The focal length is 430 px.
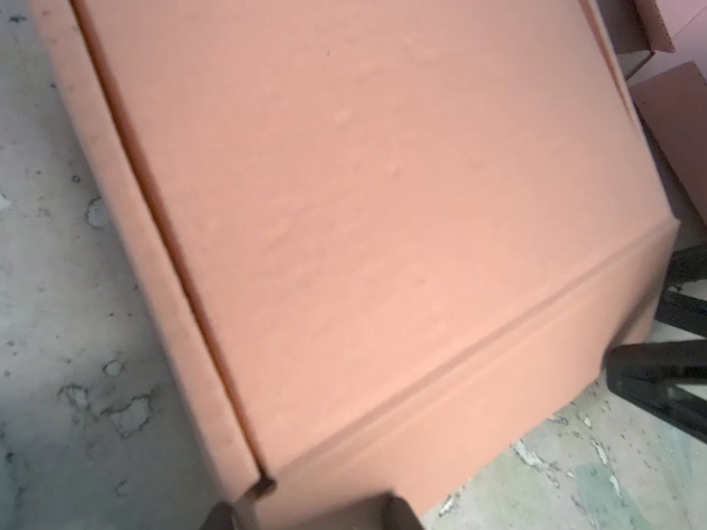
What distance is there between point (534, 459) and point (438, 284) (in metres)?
0.097

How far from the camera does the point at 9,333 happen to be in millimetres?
90

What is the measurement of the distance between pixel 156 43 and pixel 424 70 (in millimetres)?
63

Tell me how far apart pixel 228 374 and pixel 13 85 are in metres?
0.091

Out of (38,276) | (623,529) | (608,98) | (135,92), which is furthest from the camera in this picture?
(623,529)

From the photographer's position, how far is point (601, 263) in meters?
0.128

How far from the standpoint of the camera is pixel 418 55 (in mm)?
109

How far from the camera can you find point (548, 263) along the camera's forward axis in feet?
0.388

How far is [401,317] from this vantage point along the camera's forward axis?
0.305ft

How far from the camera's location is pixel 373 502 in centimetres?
9.1

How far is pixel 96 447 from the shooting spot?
0.095m

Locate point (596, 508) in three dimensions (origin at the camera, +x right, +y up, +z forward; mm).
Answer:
(90, -85, 172)

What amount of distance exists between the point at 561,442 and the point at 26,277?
0.591 feet

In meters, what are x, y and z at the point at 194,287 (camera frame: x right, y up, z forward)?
(-0.028, -0.004, 0.073)

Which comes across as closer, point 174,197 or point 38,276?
point 174,197

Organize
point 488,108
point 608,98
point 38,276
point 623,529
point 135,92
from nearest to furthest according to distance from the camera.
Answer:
point 135,92 → point 38,276 → point 488,108 → point 608,98 → point 623,529

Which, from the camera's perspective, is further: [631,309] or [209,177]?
[631,309]

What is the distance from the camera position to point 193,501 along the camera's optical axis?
103 mm

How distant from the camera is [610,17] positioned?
240 millimetres

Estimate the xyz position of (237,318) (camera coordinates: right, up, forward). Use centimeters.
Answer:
(-2.1, -0.9, 7.6)

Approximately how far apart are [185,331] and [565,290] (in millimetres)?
96

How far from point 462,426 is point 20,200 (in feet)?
0.383

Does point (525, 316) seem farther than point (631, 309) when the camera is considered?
No
